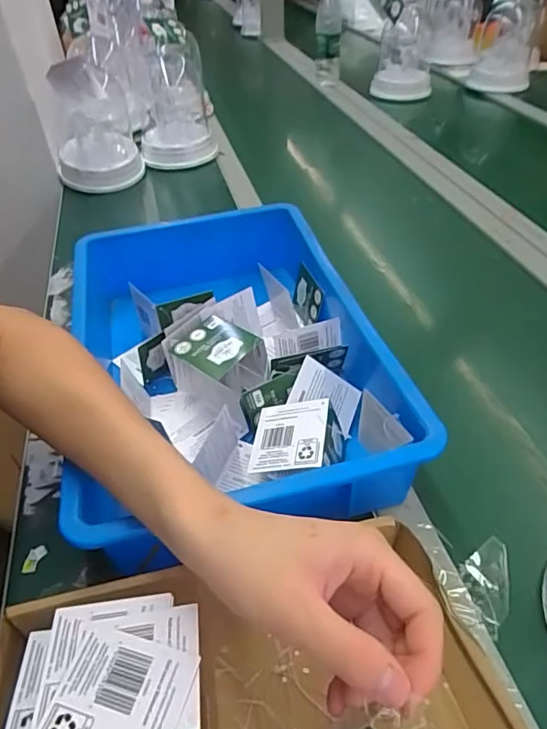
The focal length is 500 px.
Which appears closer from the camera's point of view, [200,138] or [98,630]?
[98,630]

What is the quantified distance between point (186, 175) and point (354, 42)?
1.34m

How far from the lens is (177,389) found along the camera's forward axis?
52.7 cm

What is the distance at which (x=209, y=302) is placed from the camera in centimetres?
52.9

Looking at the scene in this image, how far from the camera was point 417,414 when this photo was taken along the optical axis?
38.6cm

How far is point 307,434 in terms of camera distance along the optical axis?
0.41 meters

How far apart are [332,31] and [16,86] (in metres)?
0.77

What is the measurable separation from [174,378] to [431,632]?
14.32 inches

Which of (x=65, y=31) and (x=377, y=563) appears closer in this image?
(x=377, y=563)

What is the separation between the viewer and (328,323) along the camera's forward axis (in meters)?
0.49

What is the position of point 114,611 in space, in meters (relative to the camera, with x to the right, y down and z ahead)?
(-0.095, 0.147, 0.298)

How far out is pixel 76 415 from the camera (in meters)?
0.33

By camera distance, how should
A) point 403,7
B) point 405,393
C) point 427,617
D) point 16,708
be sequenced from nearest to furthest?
point 427,617, point 16,708, point 405,393, point 403,7

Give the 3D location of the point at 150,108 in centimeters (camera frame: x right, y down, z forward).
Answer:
(-29.0, -60.0, 117.4)

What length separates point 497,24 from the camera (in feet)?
4.26

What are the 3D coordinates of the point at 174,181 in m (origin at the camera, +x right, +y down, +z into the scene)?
(-0.192, -0.355, 0.969)

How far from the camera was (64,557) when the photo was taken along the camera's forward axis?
0.41 m

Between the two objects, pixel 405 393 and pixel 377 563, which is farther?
pixel 405 393

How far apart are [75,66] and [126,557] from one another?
762 millimetres

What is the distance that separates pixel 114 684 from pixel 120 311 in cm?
45.0

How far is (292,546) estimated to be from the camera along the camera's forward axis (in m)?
0.25

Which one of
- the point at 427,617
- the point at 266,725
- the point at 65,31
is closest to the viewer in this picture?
the point at 427,617

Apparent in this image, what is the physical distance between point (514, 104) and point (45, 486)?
46.59 inches
